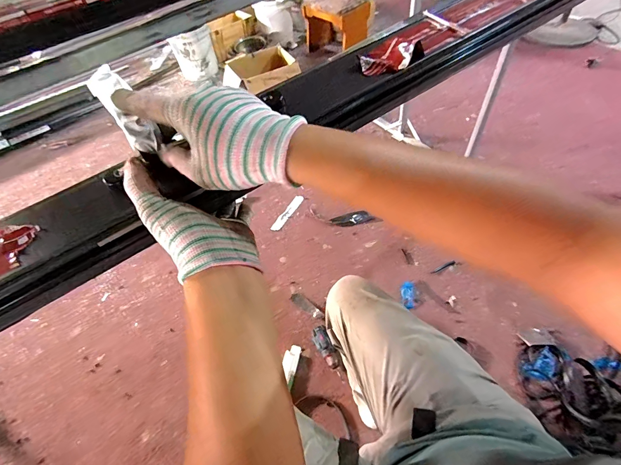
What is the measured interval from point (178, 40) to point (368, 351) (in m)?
2.52

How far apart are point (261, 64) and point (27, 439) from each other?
7.312 feet

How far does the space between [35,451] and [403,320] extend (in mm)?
1334

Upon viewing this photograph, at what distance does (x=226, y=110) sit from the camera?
10.13 inches

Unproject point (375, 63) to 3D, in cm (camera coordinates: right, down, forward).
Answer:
(7.9, -20.6, 39.5)

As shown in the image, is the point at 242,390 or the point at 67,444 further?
the point at 67,444

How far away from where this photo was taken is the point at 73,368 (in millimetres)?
1243

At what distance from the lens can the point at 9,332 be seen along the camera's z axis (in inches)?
52.58

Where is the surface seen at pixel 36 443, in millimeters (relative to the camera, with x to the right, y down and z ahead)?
(-932, 717, 1102)

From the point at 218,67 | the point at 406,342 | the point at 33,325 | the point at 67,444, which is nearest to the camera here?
the point at 406,342

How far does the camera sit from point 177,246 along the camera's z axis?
268 millimetres

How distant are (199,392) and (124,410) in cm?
110.9

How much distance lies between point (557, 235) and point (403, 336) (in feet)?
1.15

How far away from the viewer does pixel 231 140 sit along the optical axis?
255 millimetres

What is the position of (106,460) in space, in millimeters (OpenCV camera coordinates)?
(-645, 720, 1024)

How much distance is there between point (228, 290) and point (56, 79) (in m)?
0.85

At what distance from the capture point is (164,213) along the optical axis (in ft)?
0.89

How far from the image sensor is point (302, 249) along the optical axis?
1.44 m

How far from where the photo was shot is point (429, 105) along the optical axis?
6.743 feet

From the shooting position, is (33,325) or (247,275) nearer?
(247,275)

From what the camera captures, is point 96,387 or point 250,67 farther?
point 250,67

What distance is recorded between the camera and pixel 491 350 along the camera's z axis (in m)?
1.09

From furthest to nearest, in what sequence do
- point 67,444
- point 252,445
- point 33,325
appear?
point 33,325
point 67,444
point 252,445
